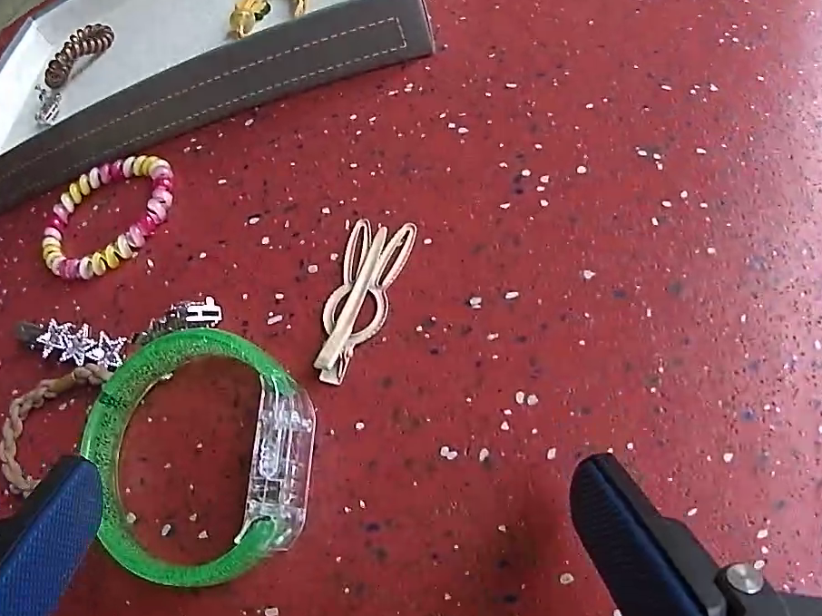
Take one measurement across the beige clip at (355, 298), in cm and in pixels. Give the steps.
Real size ≈ 1.8 cm
Endpoints: (333, 291), (388, 310)
Apparent size = sqrt((388 - 333)^2 + (310 - 291)^2) = 58 px
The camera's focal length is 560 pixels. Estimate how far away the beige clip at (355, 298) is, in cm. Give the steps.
Depth = focal length * real size / apparent size = 560 * 1.8 / 58 = 17.4 cm
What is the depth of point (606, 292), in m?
0.142
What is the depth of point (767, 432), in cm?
10.7
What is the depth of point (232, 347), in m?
0.155
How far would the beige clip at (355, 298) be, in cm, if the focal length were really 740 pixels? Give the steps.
Depth = focal length * real size / apparent size = 740 * 1.8 / 58 = 23.0 cm
